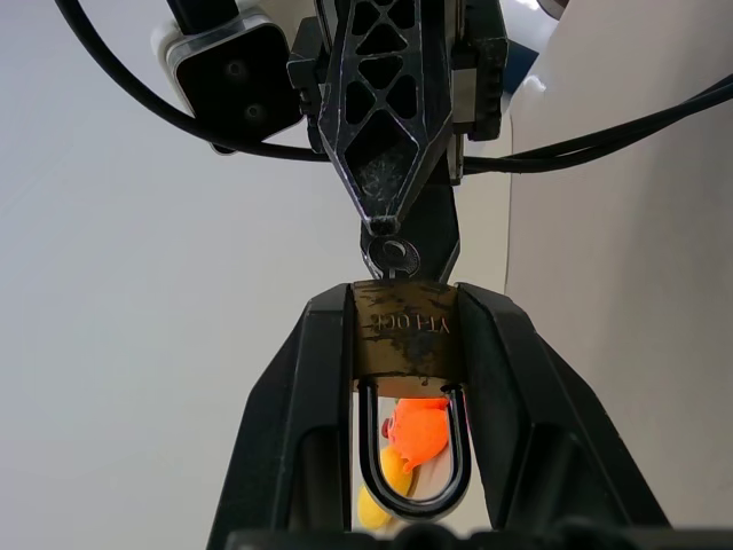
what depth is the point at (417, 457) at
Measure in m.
0.445
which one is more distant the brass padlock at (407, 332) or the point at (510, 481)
brass padlock at (407, 332)
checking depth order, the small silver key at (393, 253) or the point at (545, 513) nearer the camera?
point at (545, 513)
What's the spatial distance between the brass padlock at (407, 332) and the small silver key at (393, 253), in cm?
2.0
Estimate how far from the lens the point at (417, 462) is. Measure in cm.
44.9
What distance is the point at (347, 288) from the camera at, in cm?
9.8
